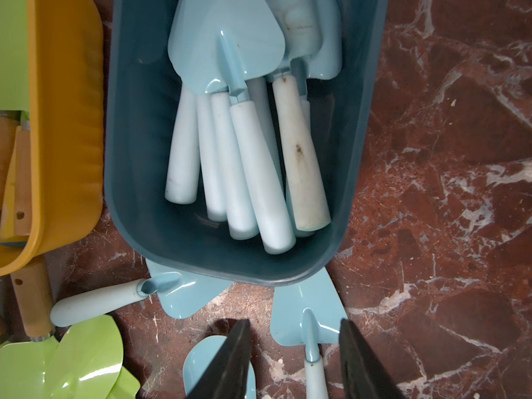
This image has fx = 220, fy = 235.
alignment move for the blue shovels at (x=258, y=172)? 0.026 m left, then 0.034 m up.
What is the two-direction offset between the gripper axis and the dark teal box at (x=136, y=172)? 0.121 m left, then 0.030 m up.
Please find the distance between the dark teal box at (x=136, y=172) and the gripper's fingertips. 0.158 m.
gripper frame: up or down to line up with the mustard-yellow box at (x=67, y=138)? Up.
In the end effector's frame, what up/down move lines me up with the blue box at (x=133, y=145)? 0.048 m up.
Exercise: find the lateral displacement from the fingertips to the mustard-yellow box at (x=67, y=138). 0.182 m left.
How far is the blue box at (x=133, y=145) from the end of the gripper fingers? 0.164 m.
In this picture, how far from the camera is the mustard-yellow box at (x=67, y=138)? 0.178 m.
